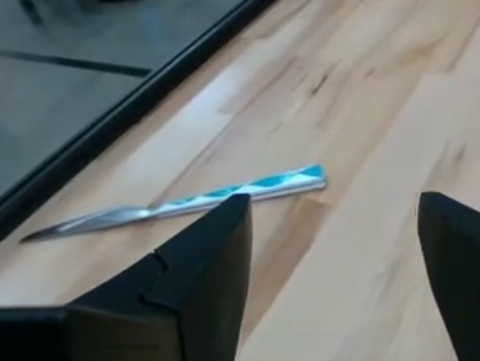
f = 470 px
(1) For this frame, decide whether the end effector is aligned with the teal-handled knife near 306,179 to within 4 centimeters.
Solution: no
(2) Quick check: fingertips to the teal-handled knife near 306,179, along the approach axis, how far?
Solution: 0.186 meters
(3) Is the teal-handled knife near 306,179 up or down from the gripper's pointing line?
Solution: down
